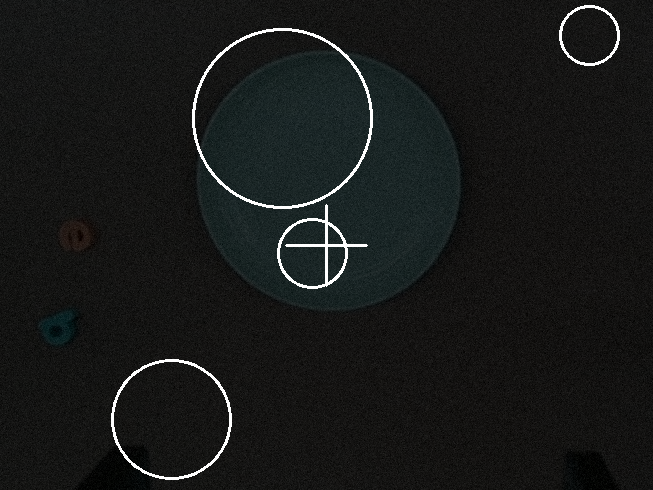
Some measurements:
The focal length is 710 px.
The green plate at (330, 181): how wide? ~0.199m.
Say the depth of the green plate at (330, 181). ~0.549m.
